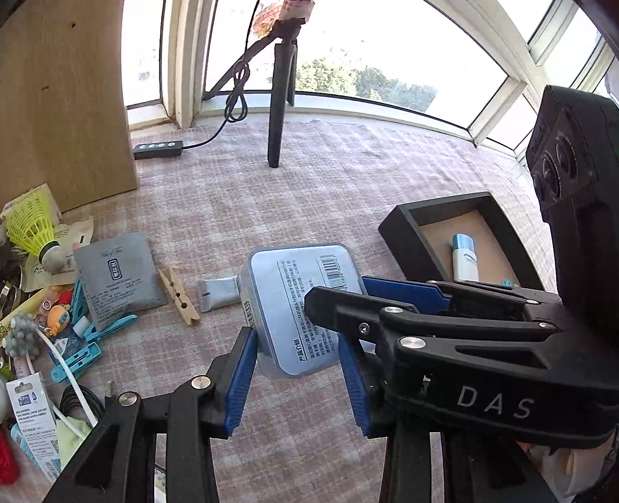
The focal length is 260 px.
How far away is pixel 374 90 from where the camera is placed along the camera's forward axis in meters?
0.455

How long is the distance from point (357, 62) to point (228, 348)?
50.5 cm

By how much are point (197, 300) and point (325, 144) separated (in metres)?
0.296

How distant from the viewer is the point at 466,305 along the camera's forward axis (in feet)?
0.370

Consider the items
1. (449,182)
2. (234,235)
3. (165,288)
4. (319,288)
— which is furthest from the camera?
(449,182)

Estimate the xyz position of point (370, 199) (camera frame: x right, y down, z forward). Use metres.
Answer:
(0.083, -0.071, 0.333)

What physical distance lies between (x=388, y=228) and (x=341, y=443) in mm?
234

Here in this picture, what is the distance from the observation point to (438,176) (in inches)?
17.55

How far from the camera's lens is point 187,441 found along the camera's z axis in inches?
1.78

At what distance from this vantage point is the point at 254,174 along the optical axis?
0.293 m

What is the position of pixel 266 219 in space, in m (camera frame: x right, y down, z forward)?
(-0.045, -0.034, 0.264)

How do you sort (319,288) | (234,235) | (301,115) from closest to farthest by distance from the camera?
1. (319,288)
2. (234,235)
3. (301,115)

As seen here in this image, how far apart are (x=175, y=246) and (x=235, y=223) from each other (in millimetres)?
66

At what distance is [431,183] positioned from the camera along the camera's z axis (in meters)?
0.418

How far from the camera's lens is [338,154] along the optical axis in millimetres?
366

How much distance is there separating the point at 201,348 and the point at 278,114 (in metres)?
0.258

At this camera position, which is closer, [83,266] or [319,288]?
[319,288]

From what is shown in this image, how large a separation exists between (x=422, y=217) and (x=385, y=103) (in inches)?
13.78

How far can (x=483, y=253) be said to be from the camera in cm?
37.1

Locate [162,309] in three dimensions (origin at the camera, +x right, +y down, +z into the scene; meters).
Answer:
(-0.124, 0.048, 0.186)

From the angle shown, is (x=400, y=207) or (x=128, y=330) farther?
(x=400, y=207)

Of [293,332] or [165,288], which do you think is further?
[165,288]

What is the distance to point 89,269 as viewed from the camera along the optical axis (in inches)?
5.99
